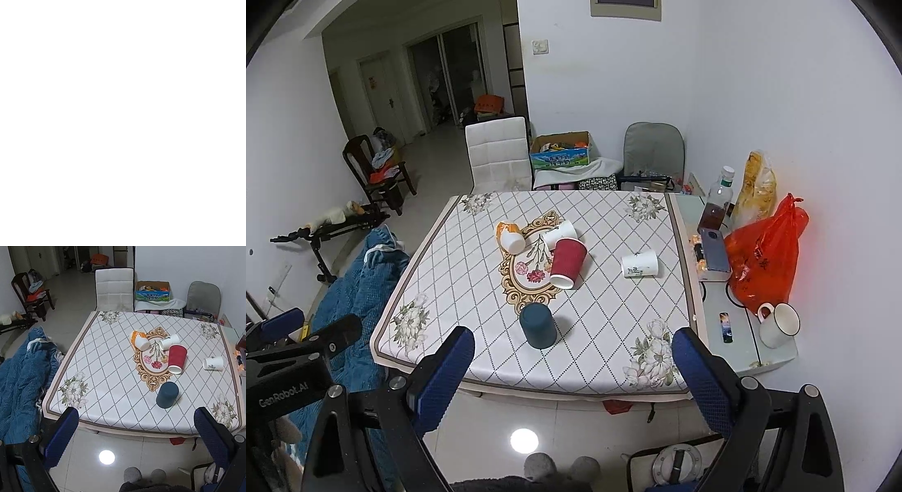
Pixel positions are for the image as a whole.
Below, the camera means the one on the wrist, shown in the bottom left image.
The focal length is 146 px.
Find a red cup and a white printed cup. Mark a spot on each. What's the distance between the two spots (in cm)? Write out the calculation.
Red cup: at (177, 358), depth ≈ 61.1 cm
White printed cup: at (169, 341), depth ≈ 68.5 cm
Difference in the image plane ≈ 8.7 cm
Depth difference = 68.5 - 61.1 = 7.4 cm
Distance = √(difference in the image plane² + depth difference²) = √(8.7² + 7.4²) = 11.4 cm
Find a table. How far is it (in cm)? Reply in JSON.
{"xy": [110, 418], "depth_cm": 51.8}
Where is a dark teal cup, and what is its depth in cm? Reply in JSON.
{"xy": [167, 395], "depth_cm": 47.4}
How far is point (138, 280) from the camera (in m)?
1.416
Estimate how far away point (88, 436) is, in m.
1.112
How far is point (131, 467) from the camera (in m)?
0.971
